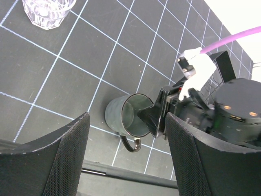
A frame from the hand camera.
Comparing how far the surface at <103, 35> and the surface at <230, 30> are from the camera, the farther is the surface at <230, 30>.
Comparing how far the surface at <67, 66> and the surface at <246, 100> are from the camera, the farther is the surface at <67, 66>.
Comparing how far the surface at <148, 164> and the surface at <56, 169> are from the camera, the farther is the surface at <148, 164>.
The actual distance between the surface at <67, 66> and the surface at <103, 35> is close to 12.2 cm.
As the crow flies, the surface at <112, 124> to the surface at <148, 164> is 17.6 cm.
